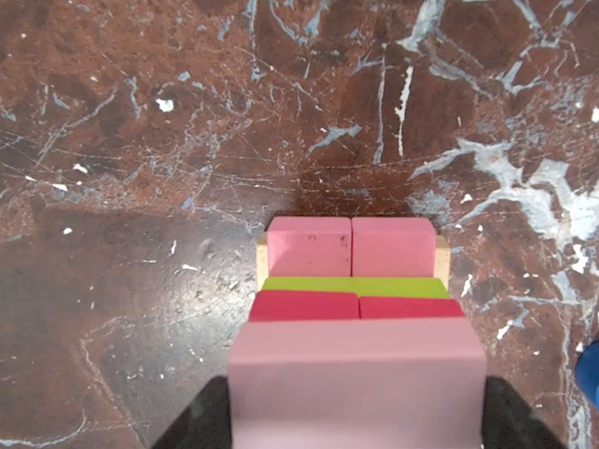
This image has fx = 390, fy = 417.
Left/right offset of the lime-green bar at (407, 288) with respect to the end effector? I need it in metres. right 0.019
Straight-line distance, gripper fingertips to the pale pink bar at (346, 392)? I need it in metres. 0.006
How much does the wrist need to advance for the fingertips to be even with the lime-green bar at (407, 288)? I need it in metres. 0.034
